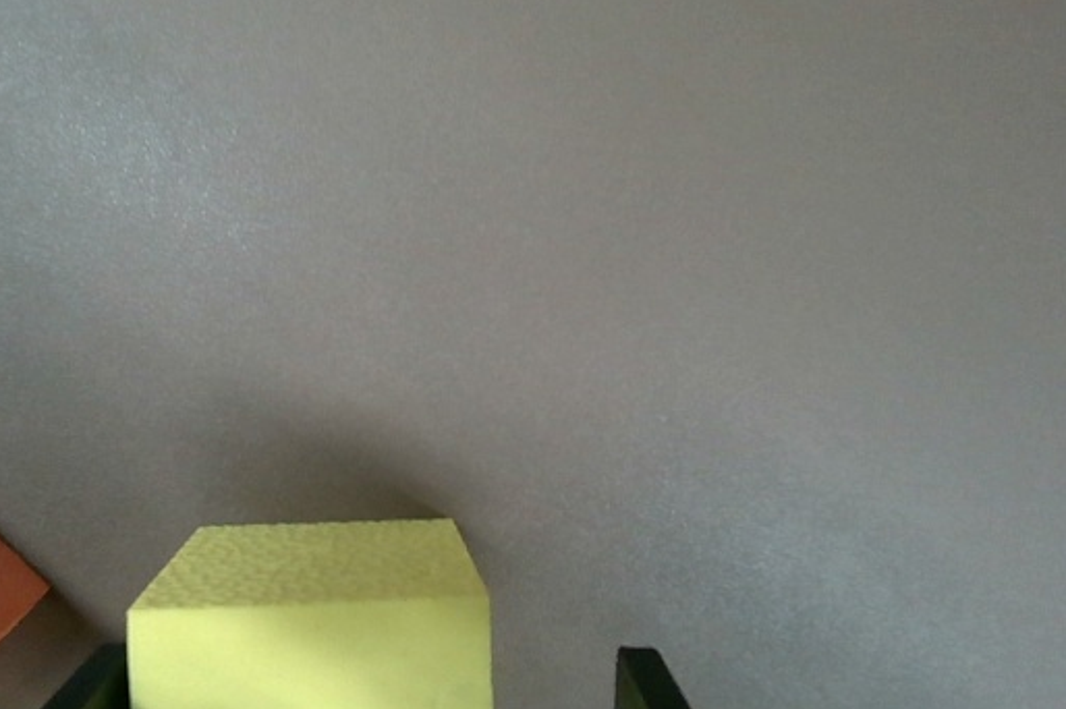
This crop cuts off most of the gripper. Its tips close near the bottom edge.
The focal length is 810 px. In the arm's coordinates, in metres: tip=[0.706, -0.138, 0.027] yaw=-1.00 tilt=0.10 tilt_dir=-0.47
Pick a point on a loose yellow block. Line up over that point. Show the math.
Loose yellow block: pixel (316, 699)
Going straight down, the gripper lands at: (379, 698)
Gap right in the picture ≈ -0.011 m
Gap up in the picture ≈ 0.013 m
Picture right, in the arm's axes = (cos(yaw), sin(yaw)) = (cos(-1.00), sin(-1.00)) = (0.540, -0.841)
Picture up, in the arm's axes = (-sin(yaw), cos(yaw)) = (0.841, 0.540)
Move = gap right × picture right + gap up × picture up = -0.011 × (0.540, -0.841) + 0.013 × (0.841, 0.540) = (0.005, 0.016) m
New position = tip + move = (0.706, -0.138) + (0.005, 0.016) = (0.711, -0.122) m
Distance to move = √(0.005² + 0.016²) = 0.017 m
Lined up already (within 0.02 m)? 0.017 < 0.02, so yes
